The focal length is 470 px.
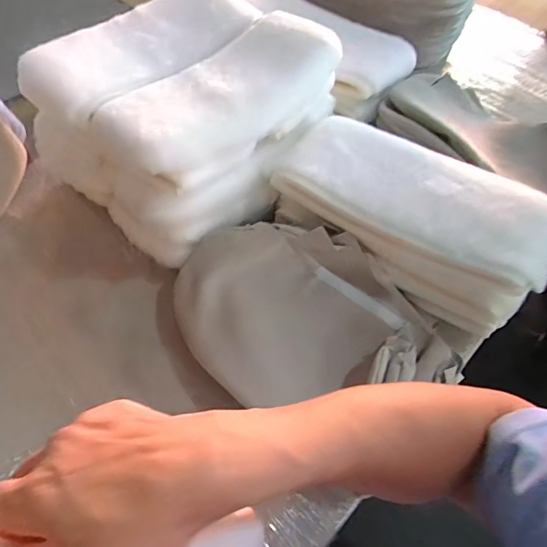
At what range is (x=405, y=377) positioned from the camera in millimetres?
685

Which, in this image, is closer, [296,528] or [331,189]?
[296,528]

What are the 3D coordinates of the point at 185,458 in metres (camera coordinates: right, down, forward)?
(-0.048, 0.102, 0.258)

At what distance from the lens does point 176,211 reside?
81.2 cm

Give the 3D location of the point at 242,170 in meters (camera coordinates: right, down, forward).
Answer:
(-0.055, -0.185, 0.839)

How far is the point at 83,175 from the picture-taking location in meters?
0.960

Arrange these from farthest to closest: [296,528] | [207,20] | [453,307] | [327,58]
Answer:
[207,20], [327,58], [453,307], [296,528]

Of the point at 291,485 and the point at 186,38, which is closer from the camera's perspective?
the point at 291,485

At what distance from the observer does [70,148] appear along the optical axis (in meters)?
0.909

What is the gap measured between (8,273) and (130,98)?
1.357 ft

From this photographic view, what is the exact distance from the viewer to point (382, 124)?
3.239ft

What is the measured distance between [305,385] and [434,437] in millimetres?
427

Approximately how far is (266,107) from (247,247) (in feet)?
0.814

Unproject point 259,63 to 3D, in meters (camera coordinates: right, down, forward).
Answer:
(-0.026, -0.388, 0.866)

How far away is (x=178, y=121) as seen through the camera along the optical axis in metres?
0.747

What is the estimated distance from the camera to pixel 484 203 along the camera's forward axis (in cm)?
74.3

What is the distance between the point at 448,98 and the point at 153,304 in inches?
29.88

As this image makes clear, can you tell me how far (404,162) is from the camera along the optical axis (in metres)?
0.831

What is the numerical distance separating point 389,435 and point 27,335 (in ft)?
2.447

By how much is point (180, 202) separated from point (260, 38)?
36.9 cm

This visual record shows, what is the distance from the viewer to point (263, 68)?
85.9 cm

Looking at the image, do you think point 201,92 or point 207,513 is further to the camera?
point 201,92

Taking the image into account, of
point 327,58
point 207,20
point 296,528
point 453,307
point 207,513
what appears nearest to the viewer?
point 207,513
